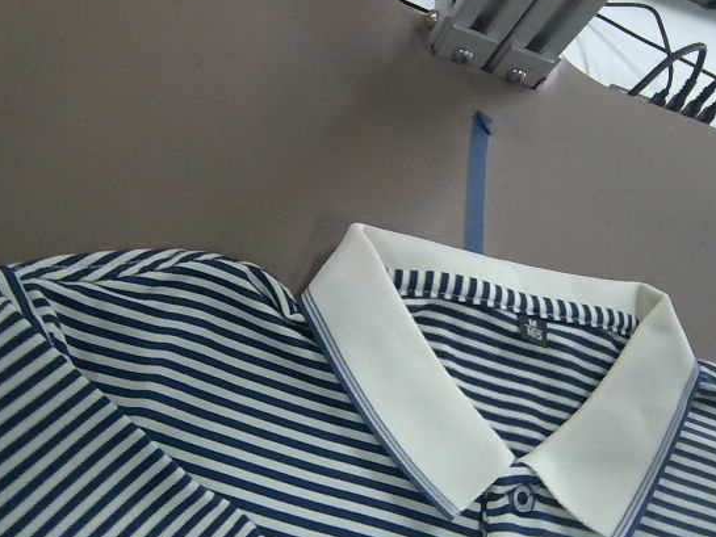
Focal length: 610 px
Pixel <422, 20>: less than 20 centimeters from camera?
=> No.
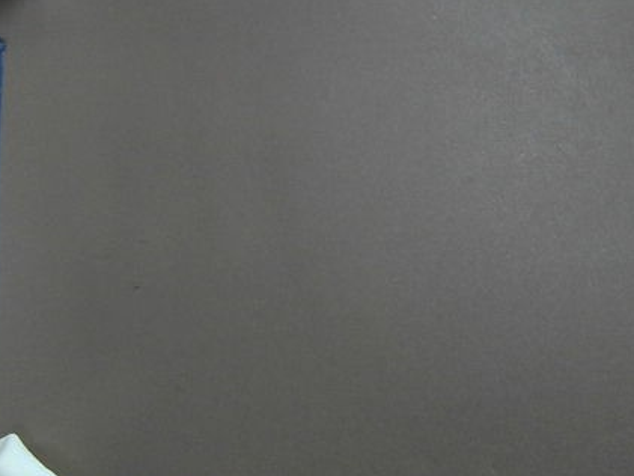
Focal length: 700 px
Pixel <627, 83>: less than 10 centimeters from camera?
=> No.
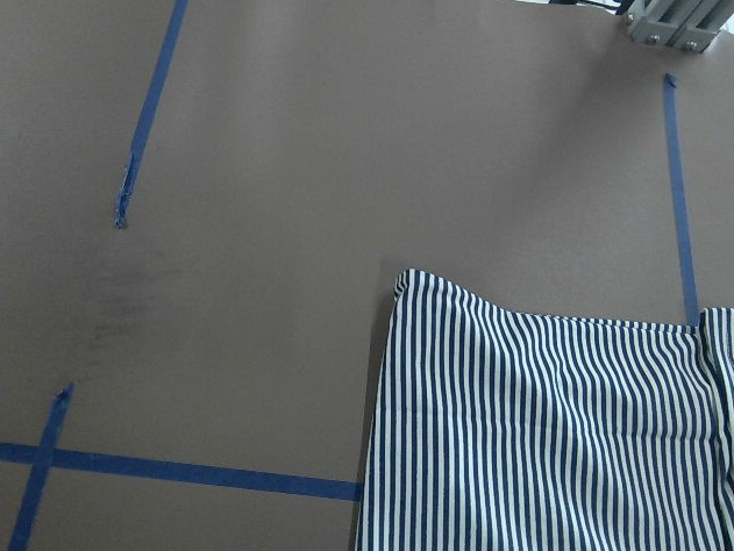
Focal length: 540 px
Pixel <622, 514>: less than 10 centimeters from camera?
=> No.
